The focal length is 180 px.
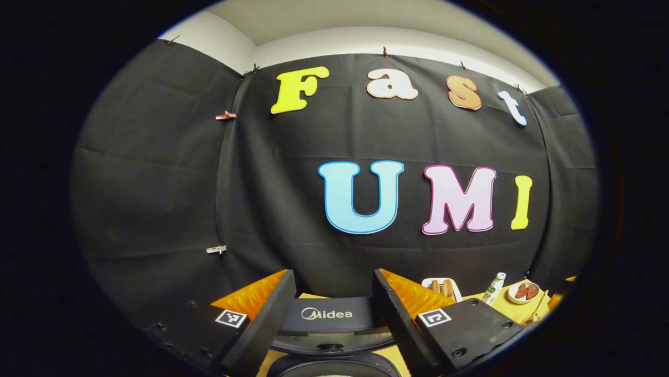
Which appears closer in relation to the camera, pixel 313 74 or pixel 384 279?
pixel 384 279

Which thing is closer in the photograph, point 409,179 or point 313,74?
point 409,179

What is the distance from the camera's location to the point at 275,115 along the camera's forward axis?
761 mm

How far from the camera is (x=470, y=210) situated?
1.799 ft

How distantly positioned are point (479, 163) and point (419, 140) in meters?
0.292

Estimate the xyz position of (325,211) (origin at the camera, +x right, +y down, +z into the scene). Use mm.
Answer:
(-33, 100, 683)

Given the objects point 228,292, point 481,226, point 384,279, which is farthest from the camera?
point 228,292

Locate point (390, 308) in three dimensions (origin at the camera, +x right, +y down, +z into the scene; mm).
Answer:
(37, 88, 86)

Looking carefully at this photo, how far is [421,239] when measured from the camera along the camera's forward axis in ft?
1.965

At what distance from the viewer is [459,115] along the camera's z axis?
0.595 meters

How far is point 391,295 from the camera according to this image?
3.67 inches

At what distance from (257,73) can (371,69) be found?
2.338 feet

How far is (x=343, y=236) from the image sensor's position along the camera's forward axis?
0.661 meters

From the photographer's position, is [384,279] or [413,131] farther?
[413,131]

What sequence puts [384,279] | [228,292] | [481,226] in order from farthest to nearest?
1. [228,292]
2. [481,226]
3. [384,279]

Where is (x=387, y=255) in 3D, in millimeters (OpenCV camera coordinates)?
(207, 294, 622)

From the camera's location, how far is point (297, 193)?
712 mm

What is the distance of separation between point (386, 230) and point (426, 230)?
0.160 m

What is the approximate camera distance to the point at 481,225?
51.7 cm

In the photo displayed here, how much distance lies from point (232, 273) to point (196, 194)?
18.28 inches

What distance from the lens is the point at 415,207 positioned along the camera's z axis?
621 millimetres

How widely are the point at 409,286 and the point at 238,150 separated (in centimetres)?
90.0

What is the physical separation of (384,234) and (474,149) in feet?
1.878
